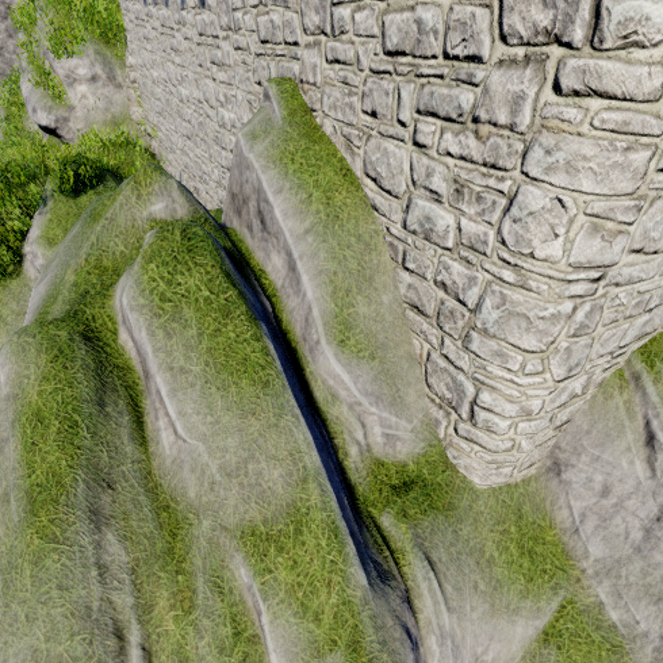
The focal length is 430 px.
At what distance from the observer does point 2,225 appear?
15.5 metres

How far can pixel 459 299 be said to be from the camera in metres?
4.59

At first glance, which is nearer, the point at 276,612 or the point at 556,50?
the point at 556,50

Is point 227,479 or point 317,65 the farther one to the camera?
point 317,65

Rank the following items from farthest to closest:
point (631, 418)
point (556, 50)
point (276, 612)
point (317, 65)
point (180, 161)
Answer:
point (180, 161) > point (317, 65) > point (631, 418) > point (276, 612) > point (556, 50)

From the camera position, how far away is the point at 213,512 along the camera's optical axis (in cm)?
401

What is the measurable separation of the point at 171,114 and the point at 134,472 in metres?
13.0

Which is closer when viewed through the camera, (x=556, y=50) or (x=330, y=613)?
(x=556, y=50)

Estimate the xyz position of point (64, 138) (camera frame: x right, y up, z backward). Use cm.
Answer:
(-1105, 793, -1919)

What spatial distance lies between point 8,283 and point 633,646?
17.4m

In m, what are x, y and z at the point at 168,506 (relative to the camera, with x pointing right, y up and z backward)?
(-1.57, -1.71, -4.20)

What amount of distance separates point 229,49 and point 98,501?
8.19 meters

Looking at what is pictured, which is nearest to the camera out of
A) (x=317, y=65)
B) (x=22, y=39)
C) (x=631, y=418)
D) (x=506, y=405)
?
(x=506, y=405)

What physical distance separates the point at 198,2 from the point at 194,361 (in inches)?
342

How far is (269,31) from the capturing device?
22.7ft

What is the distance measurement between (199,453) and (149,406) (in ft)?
2.99

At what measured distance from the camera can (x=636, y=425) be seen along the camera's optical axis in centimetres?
492

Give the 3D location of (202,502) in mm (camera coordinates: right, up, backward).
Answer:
(-1215, -1635, -4094)

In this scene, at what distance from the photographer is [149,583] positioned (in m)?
3.88

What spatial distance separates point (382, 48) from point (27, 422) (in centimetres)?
515

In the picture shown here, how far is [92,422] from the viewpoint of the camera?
13.8 feet

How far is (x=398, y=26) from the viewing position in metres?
4.46

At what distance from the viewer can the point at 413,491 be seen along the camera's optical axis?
16.7 feet
